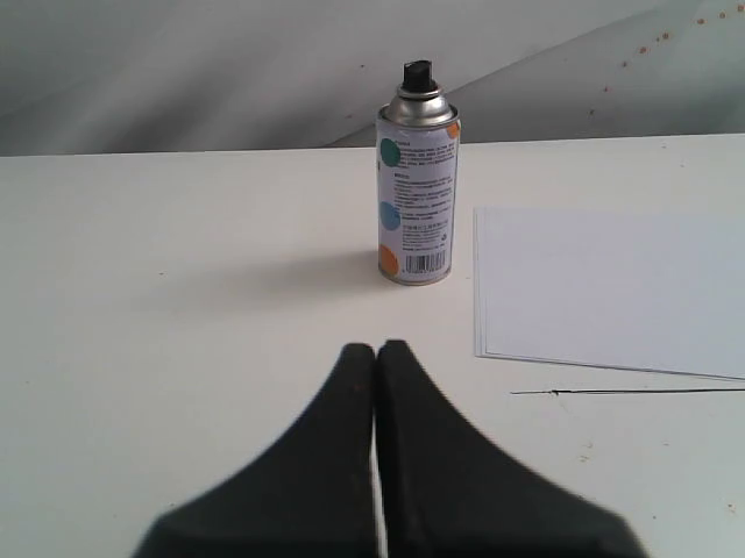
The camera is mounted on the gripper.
Edge to edge, the spray can seen at 417,195 spans 57 millimeters.
The longest measurement of the spray can seen at 417,195 is around 169 millimeters.
Between the spray can seen at 417,195 and the paper seen at 611,290, the distance is 171 millimeters.
